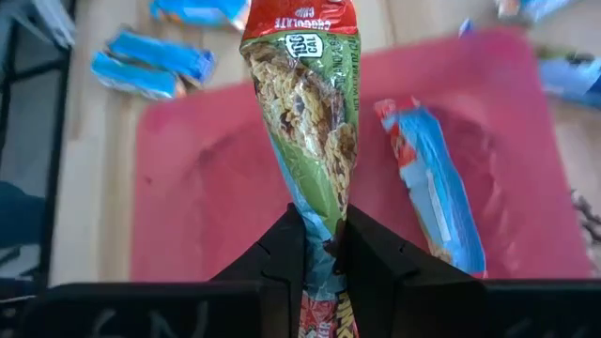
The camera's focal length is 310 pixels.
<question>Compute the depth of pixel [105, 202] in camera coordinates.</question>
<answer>31 cm</answer>
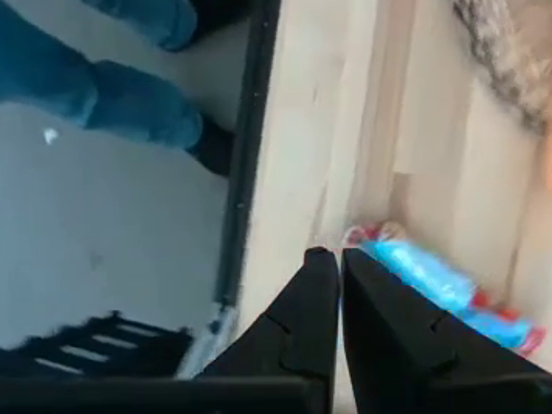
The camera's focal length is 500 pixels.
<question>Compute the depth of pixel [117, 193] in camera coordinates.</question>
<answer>141 cm</answer>
